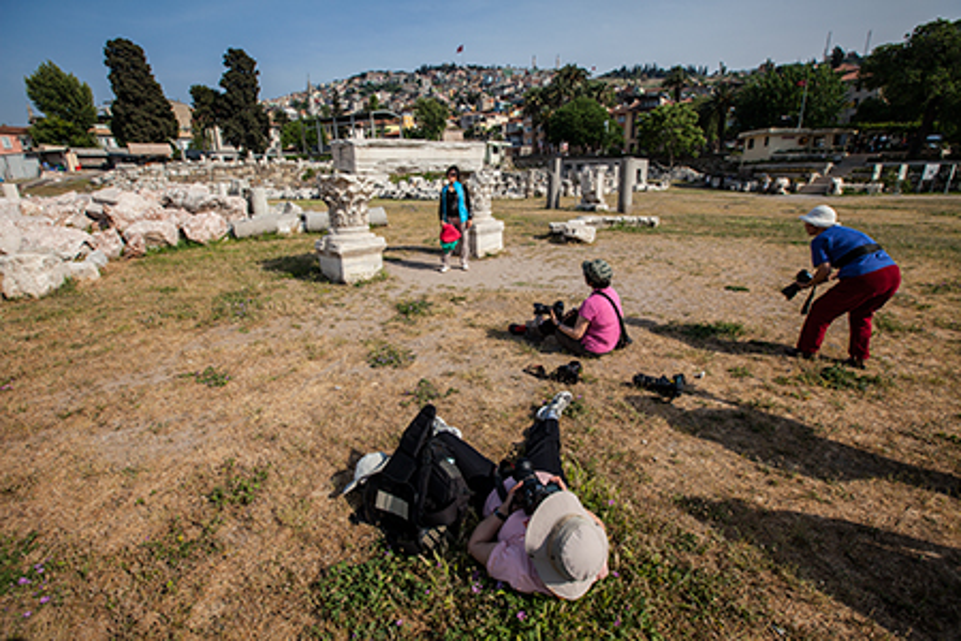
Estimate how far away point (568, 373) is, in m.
4.477
